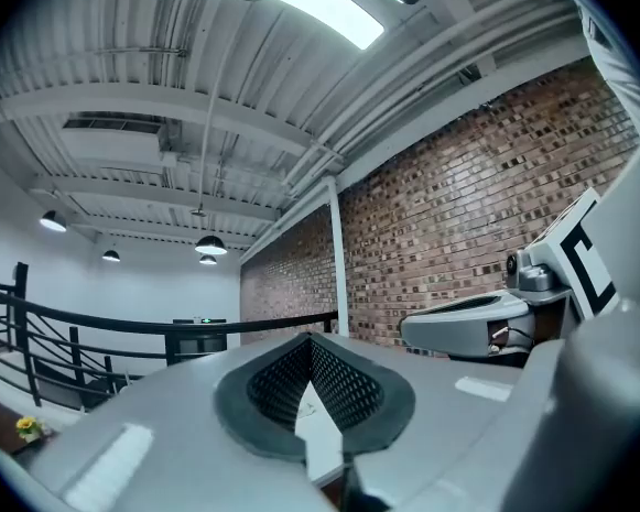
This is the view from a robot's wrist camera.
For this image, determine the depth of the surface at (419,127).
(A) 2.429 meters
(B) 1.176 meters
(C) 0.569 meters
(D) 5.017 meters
(B)
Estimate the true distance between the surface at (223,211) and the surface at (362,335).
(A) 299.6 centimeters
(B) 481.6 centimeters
(A)
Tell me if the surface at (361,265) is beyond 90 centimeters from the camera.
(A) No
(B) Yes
(B)
